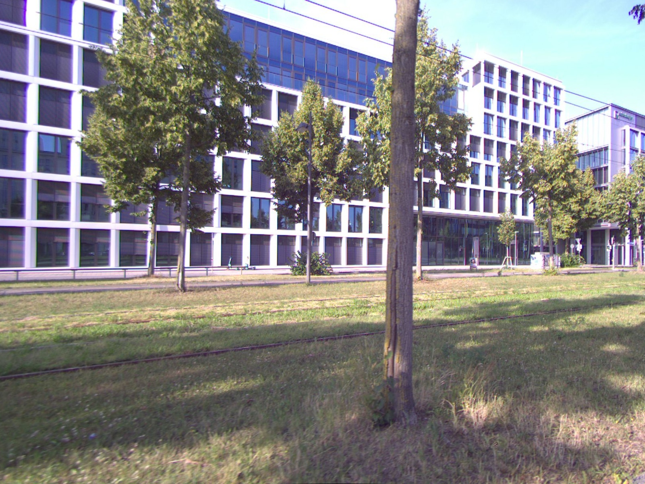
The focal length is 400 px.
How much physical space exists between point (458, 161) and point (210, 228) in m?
24.4

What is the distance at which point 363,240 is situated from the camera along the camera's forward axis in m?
43.9

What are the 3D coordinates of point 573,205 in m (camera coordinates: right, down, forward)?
(24.84, -3.46, 38.19)

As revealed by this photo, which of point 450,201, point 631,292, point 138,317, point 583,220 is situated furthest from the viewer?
point 450,201

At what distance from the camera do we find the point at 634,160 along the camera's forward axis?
26613mm

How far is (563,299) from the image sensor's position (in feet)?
34.5

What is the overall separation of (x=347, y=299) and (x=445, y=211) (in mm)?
43285

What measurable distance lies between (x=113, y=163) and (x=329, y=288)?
1360cm

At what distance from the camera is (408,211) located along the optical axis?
3.08 meters

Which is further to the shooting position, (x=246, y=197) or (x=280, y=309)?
(x=246, y=197)

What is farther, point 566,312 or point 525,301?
point 525,301

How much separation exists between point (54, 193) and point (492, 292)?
32.3 metres

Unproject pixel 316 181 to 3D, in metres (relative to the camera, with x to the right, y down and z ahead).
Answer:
(-0.37, -3.77, 25.94)

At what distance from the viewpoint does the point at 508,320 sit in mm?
7782

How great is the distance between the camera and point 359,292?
41.9 feet

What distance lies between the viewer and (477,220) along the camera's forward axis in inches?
2188

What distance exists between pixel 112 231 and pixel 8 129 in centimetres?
964

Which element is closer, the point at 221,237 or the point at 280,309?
the point at 280,309

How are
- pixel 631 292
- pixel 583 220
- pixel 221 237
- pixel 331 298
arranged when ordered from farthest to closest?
pixel 583 220, pixel 221 237, pixel 631 292, pixel 331 298

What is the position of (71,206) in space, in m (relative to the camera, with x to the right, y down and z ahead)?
(-19.21, -2.59, 31.51)

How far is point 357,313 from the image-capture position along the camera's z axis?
322 inches

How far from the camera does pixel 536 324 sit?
7.34 meters

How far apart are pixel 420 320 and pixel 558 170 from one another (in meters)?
17.5
